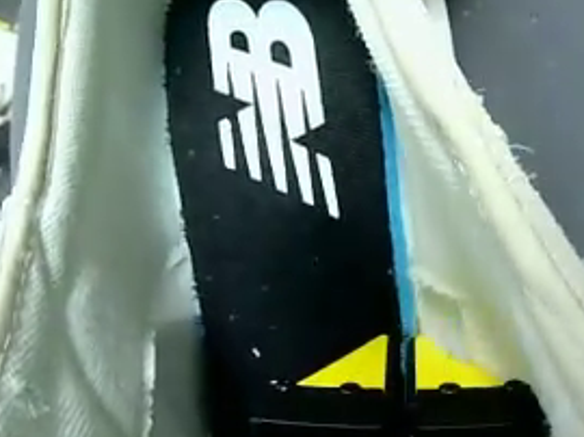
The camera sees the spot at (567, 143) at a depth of 4.5 inches.
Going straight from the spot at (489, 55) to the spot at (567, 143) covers 1.4 inches.
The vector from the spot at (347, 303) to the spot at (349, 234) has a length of 0.8 inches.
